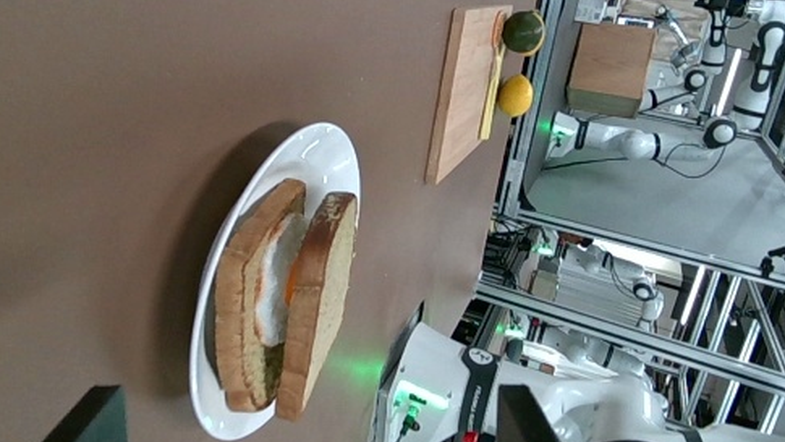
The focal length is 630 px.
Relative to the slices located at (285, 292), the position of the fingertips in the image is lower.
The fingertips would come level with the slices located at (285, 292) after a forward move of 23.9 cm.
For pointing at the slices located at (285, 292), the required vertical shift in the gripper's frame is down.
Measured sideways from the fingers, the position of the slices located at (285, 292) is 3.4 cm left.
